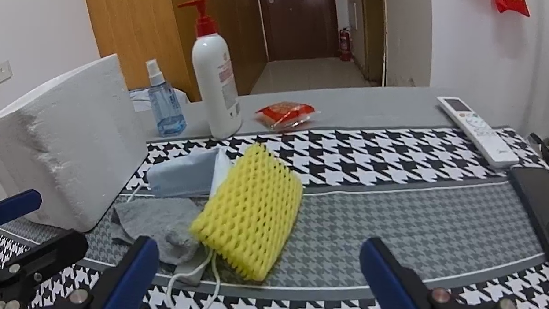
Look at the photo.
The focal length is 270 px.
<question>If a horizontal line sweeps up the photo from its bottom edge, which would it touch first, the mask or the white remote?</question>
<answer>the mask</answer>
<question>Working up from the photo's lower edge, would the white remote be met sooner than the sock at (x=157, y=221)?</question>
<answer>no</answer>
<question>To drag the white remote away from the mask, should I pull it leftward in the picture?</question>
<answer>no</answer>
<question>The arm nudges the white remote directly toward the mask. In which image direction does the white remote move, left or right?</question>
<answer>left</answer>
